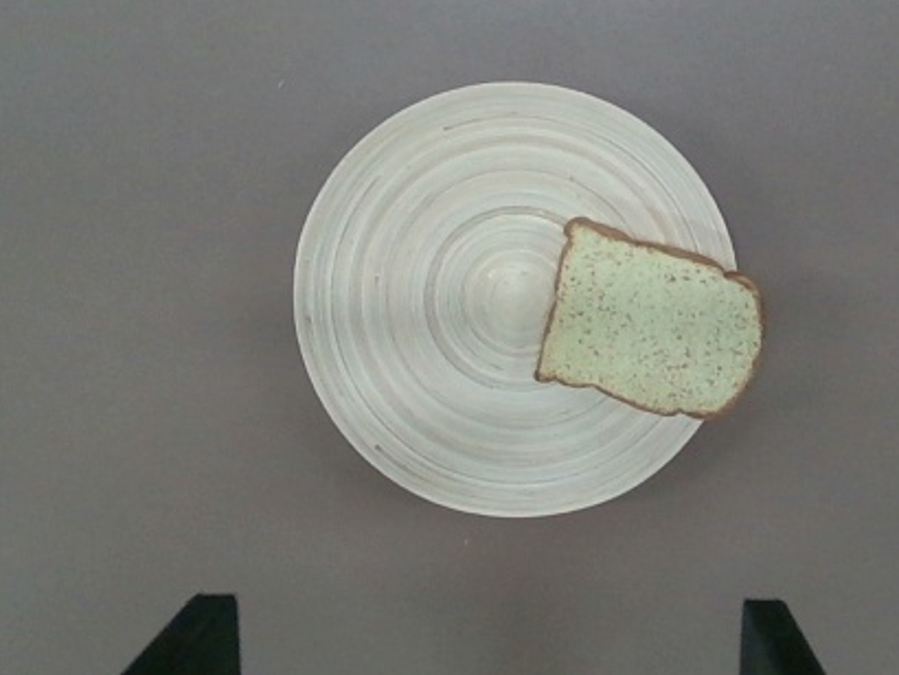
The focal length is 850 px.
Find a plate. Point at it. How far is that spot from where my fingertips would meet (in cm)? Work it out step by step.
Where the fingertips would meet: pixel (495, 615), depth ≈ 16.4 cm
Plate: pixel (433, 239), depth ≈ 58.3 cm
Ahead = object depth - fingertip depth = 58.3 - 16.4 = 41.9 cm
Right of the fingertips ≈ -6.9 cm
Down from the fingertips ≈ -10.0 cm
Straight-line distance = √(ahead² + right² + down²) = √(41.9² + (-6.9)² + (-10.0)²) = 43.6 cm
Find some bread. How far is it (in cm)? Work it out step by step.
Location: (656, 327)
Edge pixels: (555, 297), (757, 354)
Apparent size = √((757 - 555)² + (354 - 297)²) = 210 px
True size ≈ 13.8 cm
Distance from the camera = focal length · true size / apparent size = 850 · 13.8 / 210 = 55.9 cm
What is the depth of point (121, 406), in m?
0.630
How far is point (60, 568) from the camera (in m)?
0.661
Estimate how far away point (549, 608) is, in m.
0.662
